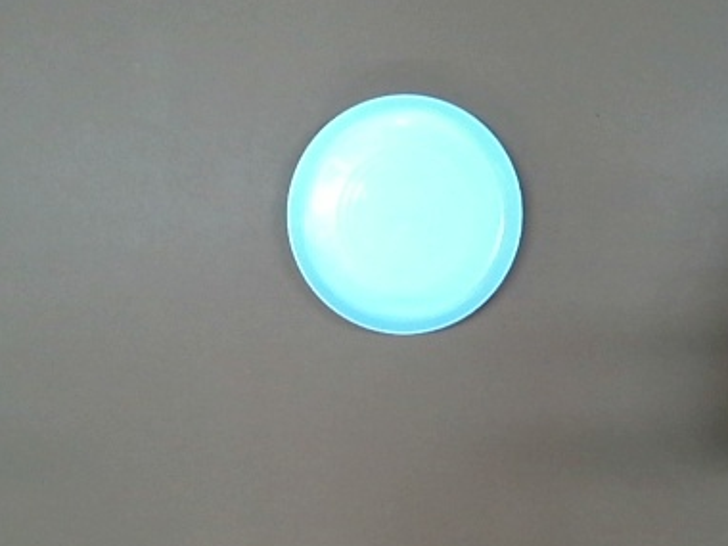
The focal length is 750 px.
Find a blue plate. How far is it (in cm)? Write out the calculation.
Position in the image: (407, 215)
Edge pixels: (351, 320), (457, 108)
Size in pixels = √((457 − 351)² + (320 − 108)²) = 237 px
True size ≈ 18.5 cm
Depth = focal length × true size / size in pixels = 750 × 18.5 / 237 = 58.5 cm
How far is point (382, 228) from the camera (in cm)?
59.6
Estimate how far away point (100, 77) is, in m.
0.595
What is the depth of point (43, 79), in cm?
59.7
